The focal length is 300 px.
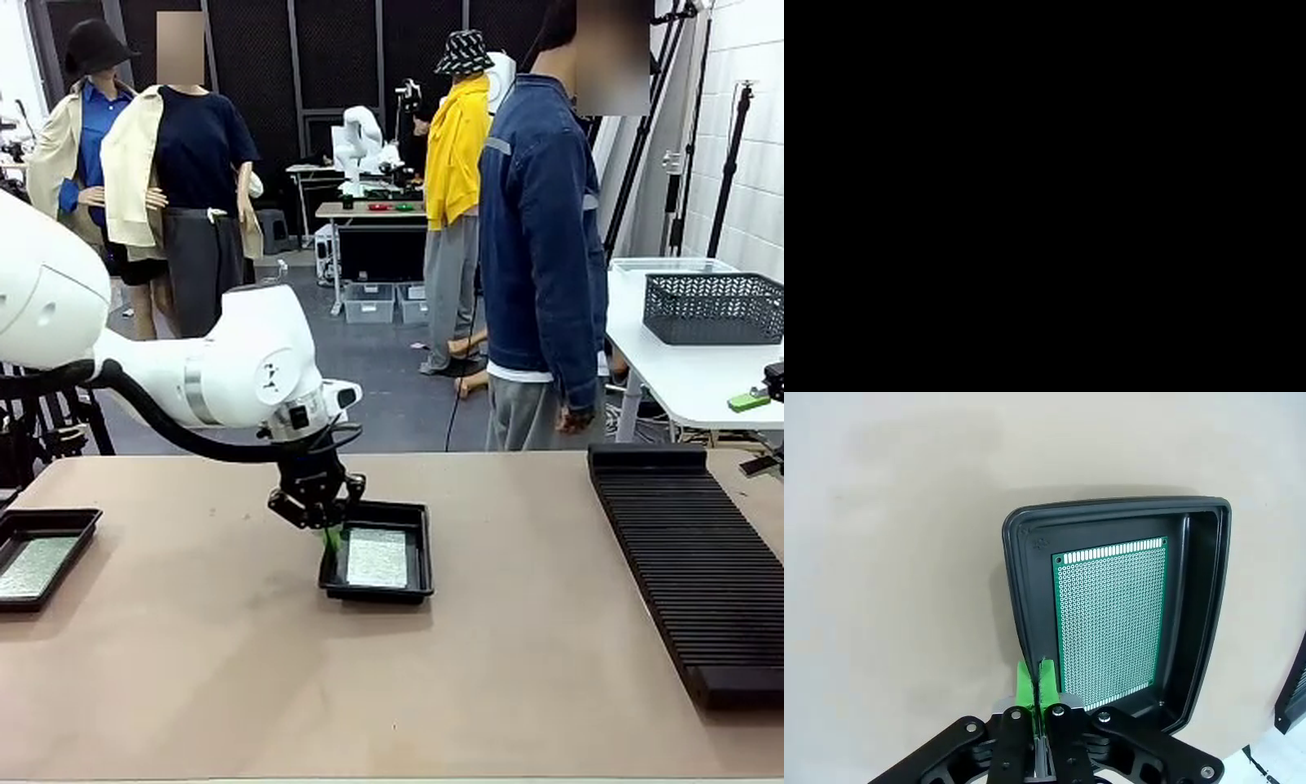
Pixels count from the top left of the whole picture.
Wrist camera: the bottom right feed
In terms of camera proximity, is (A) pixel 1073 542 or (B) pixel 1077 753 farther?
(A) pixel 1073 542

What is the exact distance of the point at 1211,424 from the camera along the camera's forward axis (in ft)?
0.51

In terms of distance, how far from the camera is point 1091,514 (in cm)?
11.8

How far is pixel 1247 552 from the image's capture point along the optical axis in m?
0.20

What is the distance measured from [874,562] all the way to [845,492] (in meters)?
0.04

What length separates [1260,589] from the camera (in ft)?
0.73

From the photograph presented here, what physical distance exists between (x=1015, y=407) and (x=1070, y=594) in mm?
101

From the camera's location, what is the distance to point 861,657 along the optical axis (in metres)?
0.15

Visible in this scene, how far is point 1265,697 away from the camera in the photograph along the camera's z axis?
0.31 metres

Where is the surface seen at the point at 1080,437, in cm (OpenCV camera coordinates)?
(1.9, -8.2, 14.1)

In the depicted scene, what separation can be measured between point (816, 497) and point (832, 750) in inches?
7.59

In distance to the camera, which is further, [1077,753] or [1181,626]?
[1181,626]

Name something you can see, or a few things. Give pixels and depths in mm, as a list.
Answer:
- green BCB (1110, 621): 165 mm

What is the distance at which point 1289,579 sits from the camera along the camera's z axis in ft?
0.77

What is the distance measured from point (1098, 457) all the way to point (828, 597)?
6.68 inches

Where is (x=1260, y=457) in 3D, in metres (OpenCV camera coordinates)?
(0.175, -0.109, 0.174)

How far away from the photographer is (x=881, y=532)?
5.22 inches
